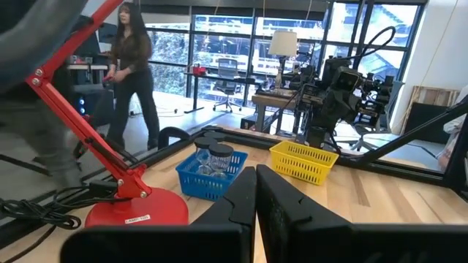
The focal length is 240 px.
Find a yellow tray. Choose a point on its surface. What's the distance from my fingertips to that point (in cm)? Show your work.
Where the fingertips would meet: at (257, 175), depth ≈ 11.0 cm
Yellow tray: at (303, 161), depth ≈ 55.9 cm
Forward = object depth − fingertip depth = 55.9 − 11.0 = 44.9 cm
Right of the fingertips ≈ 14.9 cm
Down from the fingertips ≈ 4.7 cm
Total distance = √(forward² + right² + down²) = √(44.9² + 14.9² + 4.7²) = 47.5 cm
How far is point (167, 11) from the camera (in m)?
4.60
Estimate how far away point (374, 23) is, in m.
3.90
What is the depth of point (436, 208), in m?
0.51
